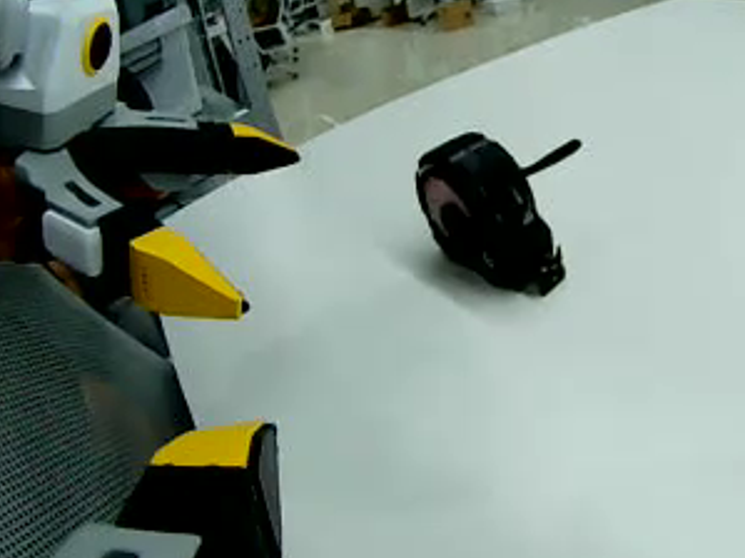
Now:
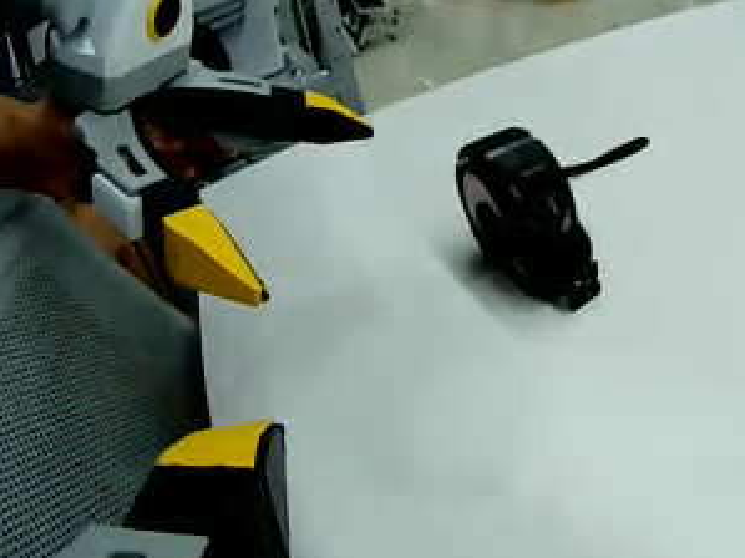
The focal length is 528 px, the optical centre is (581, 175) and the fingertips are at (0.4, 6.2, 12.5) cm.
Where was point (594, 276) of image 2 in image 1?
[559, 261]
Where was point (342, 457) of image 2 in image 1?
[329, 470]
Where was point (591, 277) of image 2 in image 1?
[556, 262]
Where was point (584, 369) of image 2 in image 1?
[558, 366]
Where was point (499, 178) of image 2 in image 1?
[464, 178]
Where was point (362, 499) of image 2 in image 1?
[351, 513]
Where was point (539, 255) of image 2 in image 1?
[505, 248]
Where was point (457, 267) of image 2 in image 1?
[421, 272]
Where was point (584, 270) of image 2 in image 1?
[548, 256]
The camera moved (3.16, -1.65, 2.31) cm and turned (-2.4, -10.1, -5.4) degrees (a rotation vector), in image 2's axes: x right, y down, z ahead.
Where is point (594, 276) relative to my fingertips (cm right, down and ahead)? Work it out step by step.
Match in image 1: (559, 261)
Lens distortion: small
Corrected for the turn = (559, 261) rotated by (2.4, 10.1, 5.4) degrees = (645, 241)
Parallax in x = 645 - 594 = 51 px
Pixels from centre = 645 - 581 = 64 px
Depth = (focal length · move right - pixels from centre · move ahead) / parallax = (528 · 3.16 - 64 · 2.31) / 51 = (1668.48 - 147.84) / 51 = 1520.64 / 51 = 29.8 cm
Right of the camera = (x - centre x) · depth / focal length = (594 - 581) · 29.8 / 528 = 0.7 cm
Down from the camera = (y - centre y) · depth / focal length = (276 - 175) · 29.8 / 528 = 5.7 cm
From the fingertips = (right, down, depth) - fingertips = (0.7, 5.7, 29.8) - (0.4, 6.2, 12.5) = (0.3, -0.5, 17.3) cm
Between the fingers? no
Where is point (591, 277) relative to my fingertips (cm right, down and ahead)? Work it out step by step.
Match in image 1: (556, 262)
Lens distortion: small
Corrected for the turn = (556, 262) rotated by (2.4, 10.1, 5.4) degrees = (642, 242)
Parallax in x = 642 - 591 = 51 px
Pixels from centre = 642 - 581 = 61 px
Depth = (focal length · move right - pixels from centre · move ahead) / parallax = (528 · 3.16 - 61 · 2.31) / 51 = (1668.48 - 140.91) / 51 = 1527.57 / 51 = 30.0 cm
Right of the camera = (x - centre x) · depth / focal length = (591 - 581) · 30.0 / 528 = 0.6 cm
Down from the camera = (y - centre y) · depth / focal length = (277 - 175) · 30.0 / 528 = 5.8 cm
From the fingertips = (right, down, depth) - fingertips = (0.6, 5.8, 30.0) - (0.4, 6.2, 12.5) = (0.2, -0.4, 17.5) cm
Between the fingers? no
